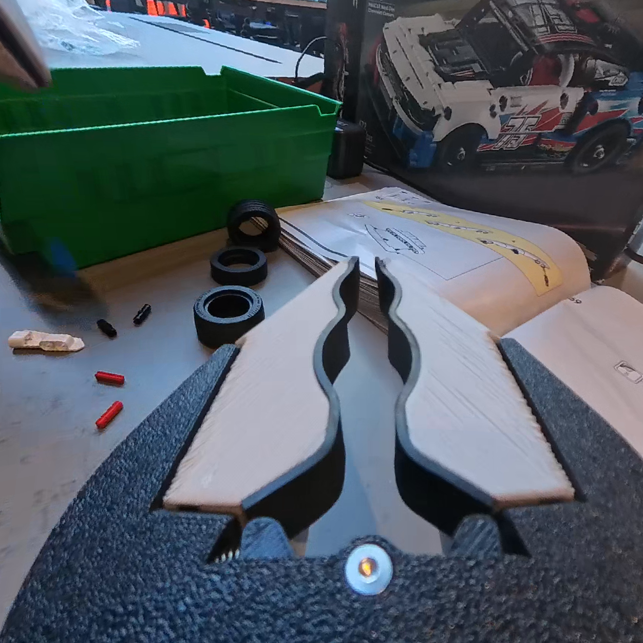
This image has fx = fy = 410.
Operator: Point (276, 252) closer than 90 cm to the lens? (Y/N)
Robot: Y
Operator: From where the camera stands, is point (437, 372) or point (28, 248) closer?
Robot: point (437, 372)
Operator: Check if point (572, 453) is closer to camera than point (101, 344). (Y/N)
Robot: Y
Operator: how far is point (151, 239) from point (276, 252) in real life
I need it in cm.
Robot: 10.2
Operator: does the camera sit more than 81 cm from point (151, 239)
(Y/N)
Robot: N
Operator: Point (486, 69) is how far from the camera, in cm?
Robot: 37.8
